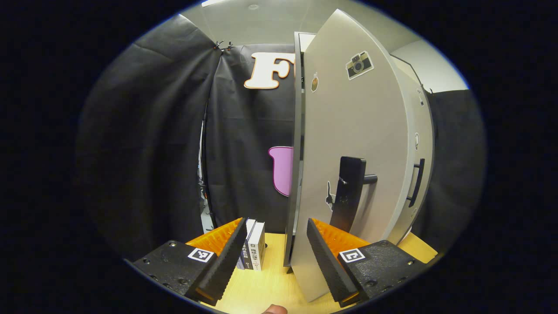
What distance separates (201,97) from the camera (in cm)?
54.1

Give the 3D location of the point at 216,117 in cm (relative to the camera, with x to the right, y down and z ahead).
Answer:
(-30.8, -23.3, 61.2)

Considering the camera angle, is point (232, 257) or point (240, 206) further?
point (240, 206)

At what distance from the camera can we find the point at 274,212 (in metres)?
0.72

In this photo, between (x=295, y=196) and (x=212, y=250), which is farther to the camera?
(x=295, y=196)

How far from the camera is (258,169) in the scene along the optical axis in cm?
68.5

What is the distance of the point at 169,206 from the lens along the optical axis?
1.434 ft

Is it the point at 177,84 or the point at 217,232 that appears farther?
the point at 177,84

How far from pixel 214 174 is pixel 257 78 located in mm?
593

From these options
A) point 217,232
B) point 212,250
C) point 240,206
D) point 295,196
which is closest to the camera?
point 212,250

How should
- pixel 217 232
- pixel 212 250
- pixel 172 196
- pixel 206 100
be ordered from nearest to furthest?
1. pixel 212 250
2. pixel 217 232
3. pixel 172 196
4. pixel 206 100

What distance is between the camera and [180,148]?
498 millimetres

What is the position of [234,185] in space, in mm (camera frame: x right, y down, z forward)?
(-228, 155, 685)

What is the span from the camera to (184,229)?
0.49m

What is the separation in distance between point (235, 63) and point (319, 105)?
0.70 meters

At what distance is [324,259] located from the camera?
0.07 metres

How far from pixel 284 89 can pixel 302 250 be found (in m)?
0.74

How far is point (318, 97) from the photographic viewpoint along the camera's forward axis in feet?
0.79

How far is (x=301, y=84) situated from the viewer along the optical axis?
11.89 inches

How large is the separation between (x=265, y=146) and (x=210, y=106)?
1.214 ft

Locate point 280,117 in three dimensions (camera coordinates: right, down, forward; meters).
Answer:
(0.010, -0.226, 0.638)

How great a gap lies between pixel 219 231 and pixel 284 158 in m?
0.59

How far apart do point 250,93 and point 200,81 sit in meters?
0.27
